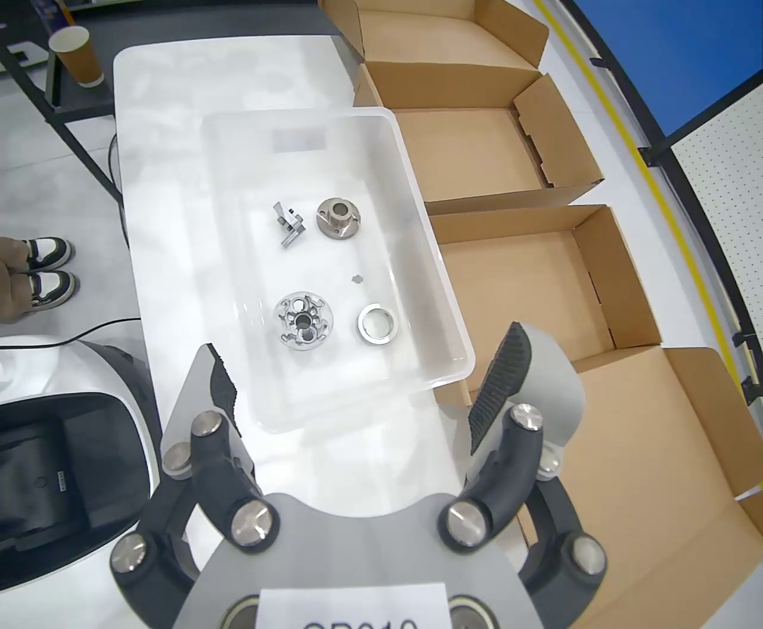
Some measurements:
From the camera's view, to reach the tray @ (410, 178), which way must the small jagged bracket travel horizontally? right
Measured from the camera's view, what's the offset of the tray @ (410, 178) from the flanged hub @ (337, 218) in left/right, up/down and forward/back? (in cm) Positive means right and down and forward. 8.2, -2.7, -5.1
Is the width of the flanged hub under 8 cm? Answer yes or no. yes
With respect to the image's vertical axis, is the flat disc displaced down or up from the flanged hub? down
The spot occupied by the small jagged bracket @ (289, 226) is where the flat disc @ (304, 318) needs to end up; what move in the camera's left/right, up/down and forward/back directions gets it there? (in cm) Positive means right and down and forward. -3.3, -10.9, 5.9
